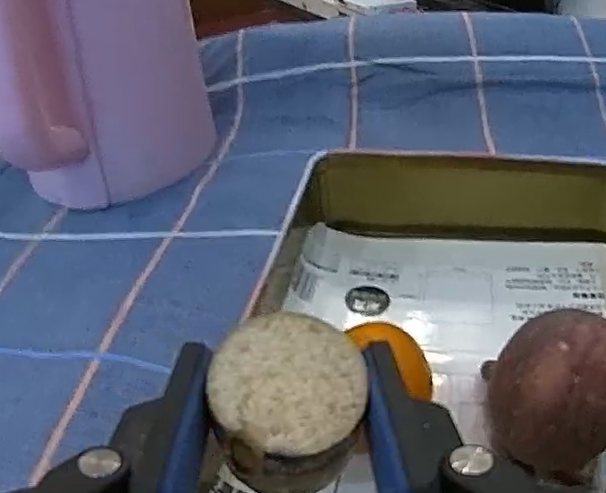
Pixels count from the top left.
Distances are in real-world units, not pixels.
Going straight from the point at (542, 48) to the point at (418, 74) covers 3.8 inches.
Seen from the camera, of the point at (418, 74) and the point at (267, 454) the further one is the point at (418, 74).
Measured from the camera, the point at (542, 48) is 13.9 inches away.
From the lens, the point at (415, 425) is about 3.6 inches away.
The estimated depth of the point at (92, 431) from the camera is 7.0 inches.
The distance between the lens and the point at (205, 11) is 157.8 inches.
